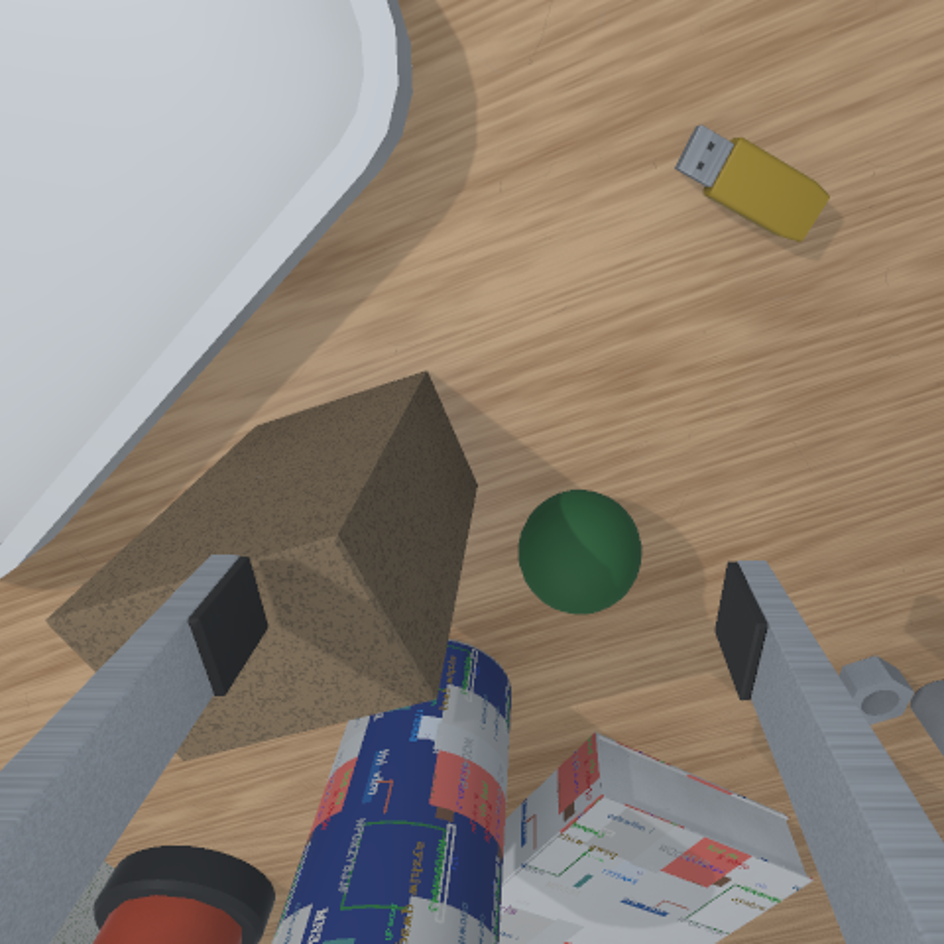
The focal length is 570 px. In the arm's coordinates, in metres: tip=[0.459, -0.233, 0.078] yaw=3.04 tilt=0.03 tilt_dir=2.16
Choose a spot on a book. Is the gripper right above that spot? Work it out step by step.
Book: pixel (640, 854)
Where the gripper would land: (513, 393)
Offset right in the picture ~ 0.056 m
Offset up in the picture ~ -0.218 m
Picture right, in the arm's axes = (cos(yaw), sin(yaw)) = (cos(3.04), sin(3.04)) = (-0.995, 0.101)
Picture up, in the arm's axes = (-sin(yaw), cos(yaw)) = (-0.101, -0.995)
Move = offset right * picture right + offset up * picture up = 0.056 * (-0.995, 0.101) + (-0.218) * (-0.101, -0.995) = (-0.034, 0.223) m
New position = tip + move = (0.459, -0.233) + (-0.034, 0.223) = (0.425, -0.010) m
Length of the move = sqrt((-0.034)**2 + 0.223**2) = 0.226 m
Lined up (within 0.02 m)? 0.226 >= 0.02, so no
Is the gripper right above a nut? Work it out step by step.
Nut: pixel (874, 679)
Where the gripper would land: (513, 393)
Offset right in the picture ~ 0.154 m
Offset up in the picture ~ -0.126 m
Picture right, in the arm's axes = (cos(yaw), sin(yaw)) = (cos(3.04), sin(3.04)) = (-0.995, 0.101)
Picture up, in the arm's axes = (-sin(yaw), cos(yaw)) = (-0.101, -0.995)
Move = offset right * picture right + offset up * picture up = 0.154 * (-0.995, 0.101) + (-0.126) * (-0.101, -0.995) = (-0.141, 0.141) m
New position = tip + move = (0.459, -0.233) + (-0.141, 0.141) = (0.318, -0.092) m
Length of the move = sqrt((-0.141)**2 + 0.141**2) = 0.199 m
Lined up (within 0.02 m)? 0.199 >= 0.02, so no
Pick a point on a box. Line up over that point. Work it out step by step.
Box: pixel (323, 557)
Where the gripper would land: (513, 393)
Offset right in the picture ~ -0.031 m
Offset up in the picture ~ 0.004 m
Picture right, in the arm's axes = (cos(yaw), sin(yaw)) = (cos(3.04), sin(3.04)) = (-0.995, 0.101)
Picture up, in the arm's axes = (-sin(yaw), cos(yaw)) = (-0.101, -0.995)
Move = offset right * picture right + offset up * picture up = -0.031 * (-0.995, 0.101) + 0.004 * (-0.101, -0.995) = (0.030, -0.007) m
New position = tip + move = (0.459, -0.233) + (0.030, -0.007) = (0.489, -0.240) m
Length of the move = sqrt(0.030**2 + (-0.007)**2) = 0.031 m
Already lined up (within 0.02 m)? 0.031 >= 0.02, so no
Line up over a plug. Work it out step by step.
Plug: pixel (754, 183)
Where the gripper would land: (513, 393)
Offset right in the picture ~ 0.068 m
Offset up in the picture ~ 0.064 m
Picture right, in the arm's axes = (cos(yaw), sin(yaw)) = (cos(3.04), sin(3.04)) = (-0.995, 0.101)
Picture up, in the arm's axes = (-sin(yaw), cos(yaw)) = (-0.101, -0.995)
Move = offset right * picture right + offset up * picture up = 0.068 * (-0.995, 0.101) + 0.064 * (-0.101, -0.995) = (-0.074, -0.057) m
New position = tip + move = (0.459, -0.233) + (-0.074, -0.057) = (0.385, -0.290) m
Length of the move = sqrt((-0.074)**2 + (-0.057)**2) = 0.093 m
Already lined up (within 0.02 m)? 0.093 >= 0.02, so no
